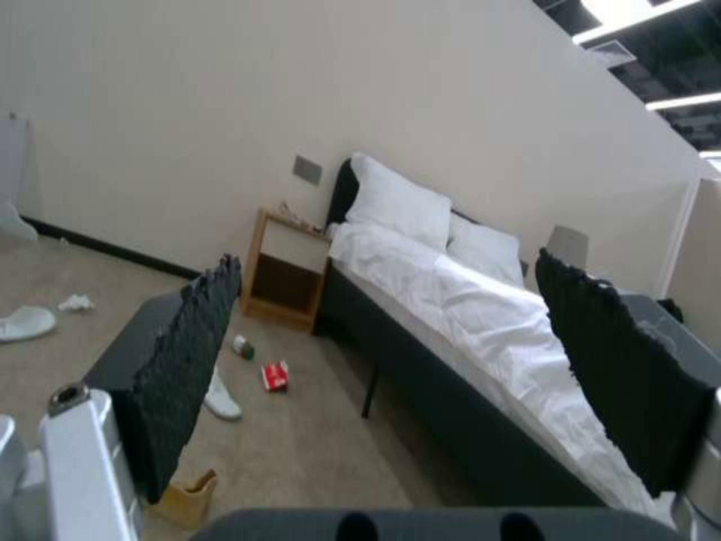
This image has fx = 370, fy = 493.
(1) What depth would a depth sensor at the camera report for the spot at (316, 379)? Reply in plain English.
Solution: Roughly 161 centimetres.
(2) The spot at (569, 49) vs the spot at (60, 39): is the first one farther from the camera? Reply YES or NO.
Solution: YES
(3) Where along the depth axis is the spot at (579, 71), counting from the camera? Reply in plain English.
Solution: Roughly 293 centimetres from the viewpoint.
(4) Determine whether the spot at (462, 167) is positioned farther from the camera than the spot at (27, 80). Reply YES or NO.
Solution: YES
